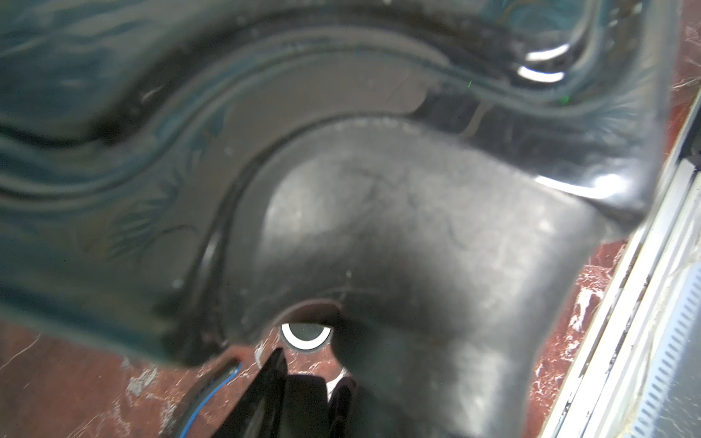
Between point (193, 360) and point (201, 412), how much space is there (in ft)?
0.94

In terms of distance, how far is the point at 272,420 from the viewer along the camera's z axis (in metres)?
0.07

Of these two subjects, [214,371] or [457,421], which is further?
[214,371]

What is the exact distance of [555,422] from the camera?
29.9 cm

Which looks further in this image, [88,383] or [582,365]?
[582,365]

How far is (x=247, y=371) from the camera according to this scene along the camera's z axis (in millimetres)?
259

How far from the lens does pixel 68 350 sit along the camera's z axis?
24.1cm

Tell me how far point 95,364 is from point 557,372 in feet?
1.70

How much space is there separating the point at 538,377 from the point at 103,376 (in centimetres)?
48.2

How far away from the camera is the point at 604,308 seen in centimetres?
31.9

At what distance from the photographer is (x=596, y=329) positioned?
315 mm

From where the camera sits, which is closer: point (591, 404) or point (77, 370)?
point (77, 370)

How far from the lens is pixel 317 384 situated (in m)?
0.06

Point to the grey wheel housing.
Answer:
(417, 246)

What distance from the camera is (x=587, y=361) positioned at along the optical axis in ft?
1.02

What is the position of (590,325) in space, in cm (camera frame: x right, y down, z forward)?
(31.0, 12.9, 31.4)

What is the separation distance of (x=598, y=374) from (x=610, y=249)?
0.493ft

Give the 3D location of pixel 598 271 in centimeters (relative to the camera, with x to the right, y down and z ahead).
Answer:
(32.8, 6.6, 32.2)
